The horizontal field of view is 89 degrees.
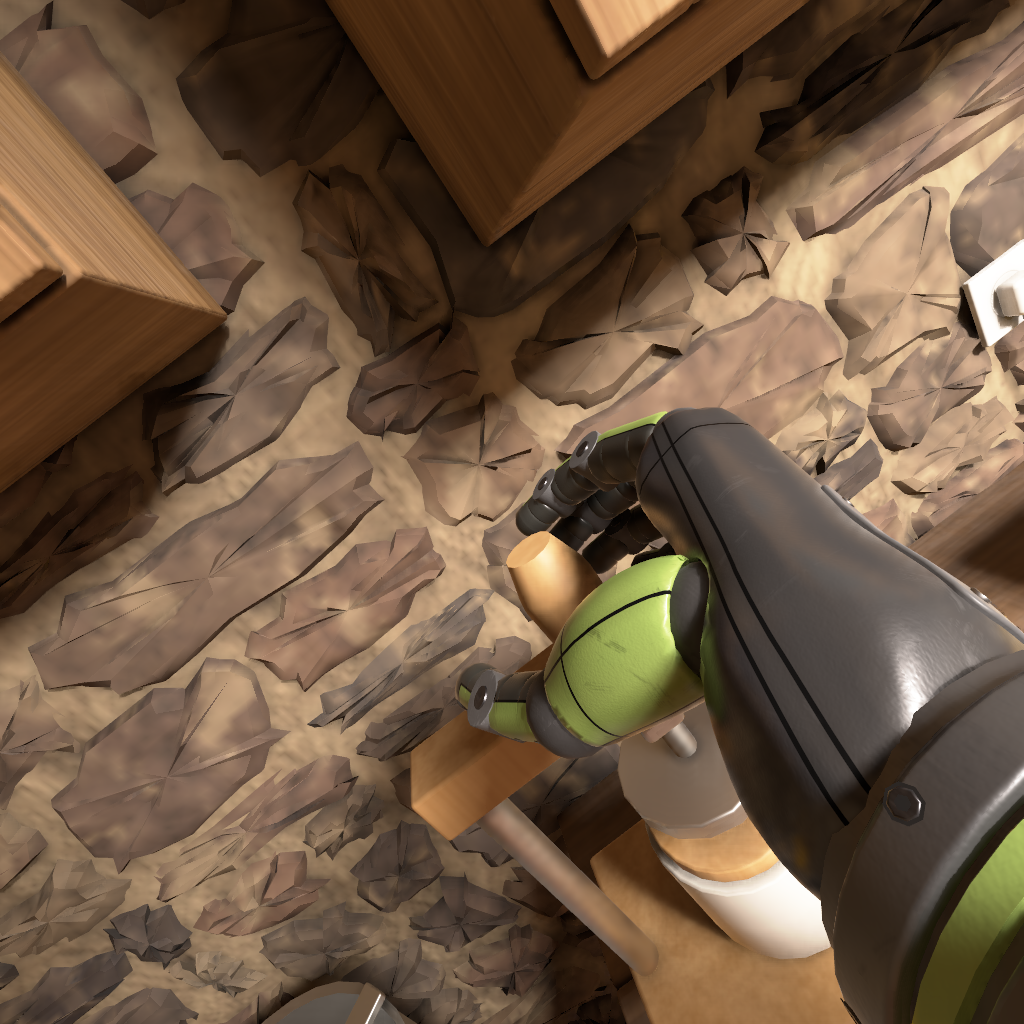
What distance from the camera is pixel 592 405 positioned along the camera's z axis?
1.800 ft

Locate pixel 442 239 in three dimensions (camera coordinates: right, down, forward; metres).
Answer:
(-0.063, -0.245, 0.469)

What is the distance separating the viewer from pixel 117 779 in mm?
541

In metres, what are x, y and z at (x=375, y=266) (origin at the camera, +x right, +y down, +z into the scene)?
(-0.121, -0.218, 0.463)

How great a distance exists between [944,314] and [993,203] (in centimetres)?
11.6

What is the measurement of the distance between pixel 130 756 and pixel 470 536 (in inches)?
16.31

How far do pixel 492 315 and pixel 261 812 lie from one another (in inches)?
23.73

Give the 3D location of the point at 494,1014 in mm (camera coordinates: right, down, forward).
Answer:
(-26, 734, 760)

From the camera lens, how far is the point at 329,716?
57.3cm

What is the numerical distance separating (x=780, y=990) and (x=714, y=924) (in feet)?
0.169

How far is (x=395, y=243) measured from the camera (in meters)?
0.474

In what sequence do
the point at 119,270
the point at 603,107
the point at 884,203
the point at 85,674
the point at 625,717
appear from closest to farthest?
the point at 625,717
the point at 603,107
the point at 119,270
the point at 85,674
the point at 884,203

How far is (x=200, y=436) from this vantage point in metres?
0.480

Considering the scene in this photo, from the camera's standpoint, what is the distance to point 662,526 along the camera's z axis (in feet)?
0.390

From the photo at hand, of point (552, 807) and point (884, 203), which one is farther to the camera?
point (552, 807)

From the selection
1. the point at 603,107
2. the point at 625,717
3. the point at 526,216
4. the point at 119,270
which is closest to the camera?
the point at 625,717

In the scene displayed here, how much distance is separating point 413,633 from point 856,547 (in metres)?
0.537

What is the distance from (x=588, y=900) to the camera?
334 mm

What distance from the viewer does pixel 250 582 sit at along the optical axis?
0.516 m

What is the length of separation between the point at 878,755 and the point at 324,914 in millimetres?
805

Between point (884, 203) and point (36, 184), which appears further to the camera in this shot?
point (884, 203)

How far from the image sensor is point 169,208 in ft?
1.407
